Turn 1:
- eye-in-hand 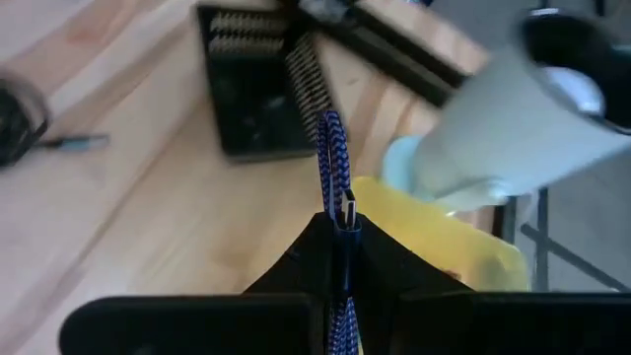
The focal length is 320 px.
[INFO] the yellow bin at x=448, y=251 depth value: 30.8 centimetres
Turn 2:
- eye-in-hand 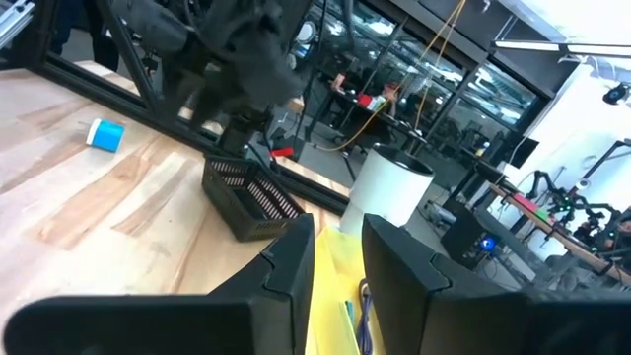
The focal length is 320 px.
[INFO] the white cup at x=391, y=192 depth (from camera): 46.8 centimetres
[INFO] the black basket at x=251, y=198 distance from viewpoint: 54.5 centimetres
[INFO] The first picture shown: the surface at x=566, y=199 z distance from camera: 172.4 centimetres
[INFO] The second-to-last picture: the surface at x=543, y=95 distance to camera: 18.0 centimetres
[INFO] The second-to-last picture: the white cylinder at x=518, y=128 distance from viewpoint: 20.1 centimetres
